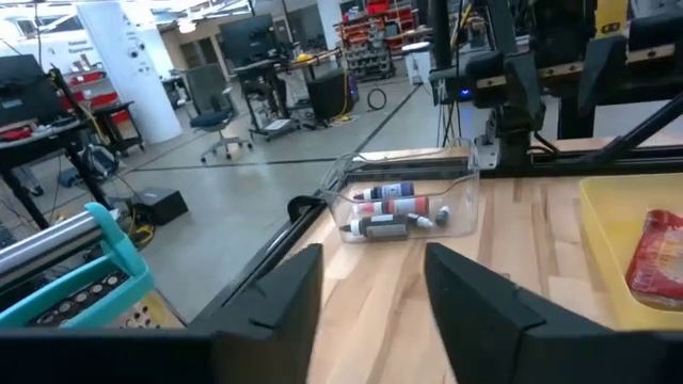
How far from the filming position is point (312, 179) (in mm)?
3411

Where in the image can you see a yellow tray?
(608, 228)

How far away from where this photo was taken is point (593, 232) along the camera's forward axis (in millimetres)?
427

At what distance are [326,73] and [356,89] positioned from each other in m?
0.795

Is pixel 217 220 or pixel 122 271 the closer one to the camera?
pixel 122 271

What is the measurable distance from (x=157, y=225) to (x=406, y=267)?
3.332 meters

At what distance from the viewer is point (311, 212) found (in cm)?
70.8

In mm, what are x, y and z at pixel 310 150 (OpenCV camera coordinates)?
(-421, -537, 4221)

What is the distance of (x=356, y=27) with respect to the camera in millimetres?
5569

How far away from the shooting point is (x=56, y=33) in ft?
16.009

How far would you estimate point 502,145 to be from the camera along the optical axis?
0.655 meters

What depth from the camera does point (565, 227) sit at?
50.5 centimetres

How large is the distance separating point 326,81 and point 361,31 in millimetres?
1409

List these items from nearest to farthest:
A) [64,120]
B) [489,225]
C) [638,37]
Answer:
[638,37] → [489,225] → [64,120]

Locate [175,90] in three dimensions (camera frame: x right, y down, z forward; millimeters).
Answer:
(-2834, -1760, 5758)

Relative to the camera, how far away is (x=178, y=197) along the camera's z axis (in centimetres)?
336.5

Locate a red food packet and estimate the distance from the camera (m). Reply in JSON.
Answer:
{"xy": [656, 256], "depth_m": 0.395}

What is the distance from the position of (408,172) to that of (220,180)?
141.79 inches

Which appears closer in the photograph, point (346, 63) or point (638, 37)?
point (638, 37)
